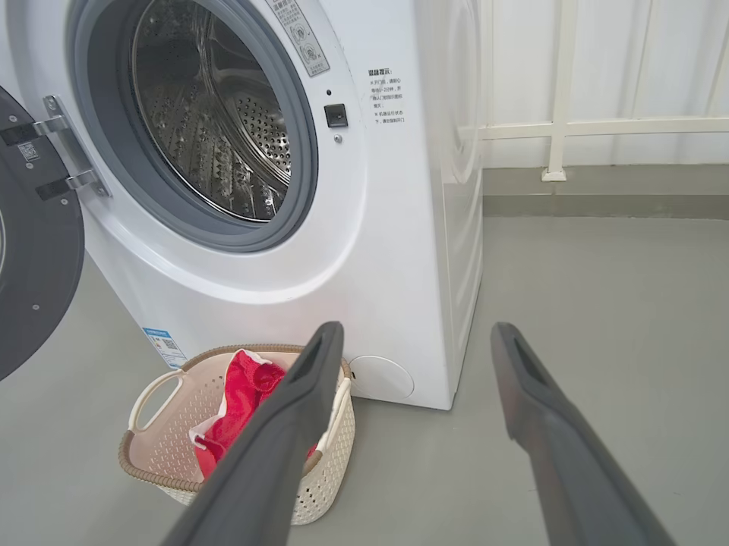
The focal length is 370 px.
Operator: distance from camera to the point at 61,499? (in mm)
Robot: About 617 millimeters.
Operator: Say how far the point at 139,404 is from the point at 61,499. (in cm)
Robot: About 26.5 centimeters.
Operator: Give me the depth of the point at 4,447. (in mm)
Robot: About 751 millimeters.
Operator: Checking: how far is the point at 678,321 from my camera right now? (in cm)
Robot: About 64.7 centimeters.
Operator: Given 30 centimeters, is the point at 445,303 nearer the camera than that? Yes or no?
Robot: No.
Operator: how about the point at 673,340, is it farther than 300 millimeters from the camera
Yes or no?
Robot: Yes.
